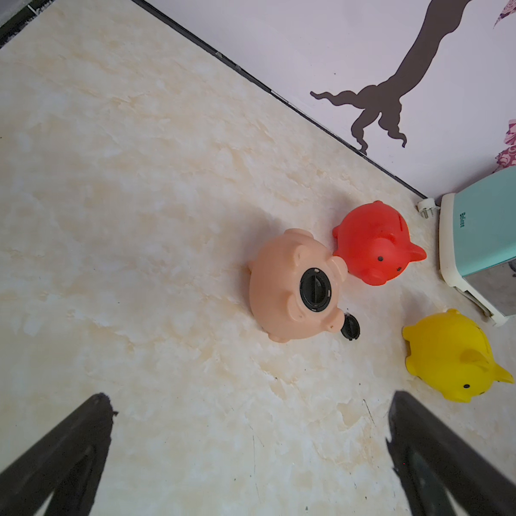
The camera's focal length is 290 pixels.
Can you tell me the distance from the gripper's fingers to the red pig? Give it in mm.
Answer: 359 mm.
